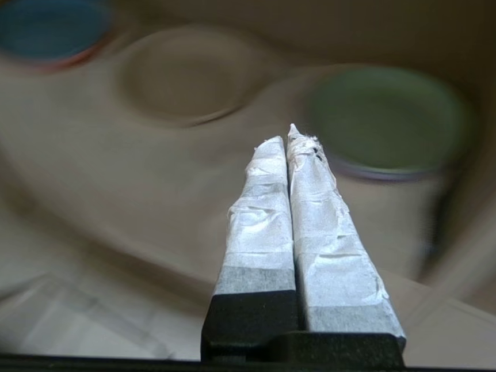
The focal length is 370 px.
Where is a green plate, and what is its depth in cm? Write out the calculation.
Pixel: (389, 122)
Opposite edges: (305, 118), (470, 130)
Apparent span = √((470 - 305)² + (130 - 118)²) = 165 px
Actual span ≈ 18.6 cm
Distance from the camera = focal length × actual span / apparent span = 370 × 18.6 / 165 = 41.7 cm
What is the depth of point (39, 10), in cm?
65.6
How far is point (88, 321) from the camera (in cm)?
55.1
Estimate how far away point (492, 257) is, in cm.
33.0
